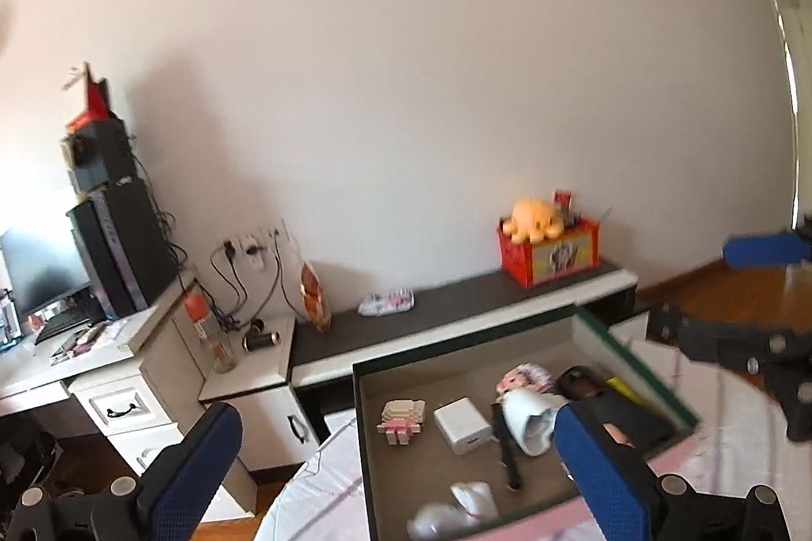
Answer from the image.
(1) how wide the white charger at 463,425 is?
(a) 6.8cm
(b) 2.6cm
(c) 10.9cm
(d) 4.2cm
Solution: d
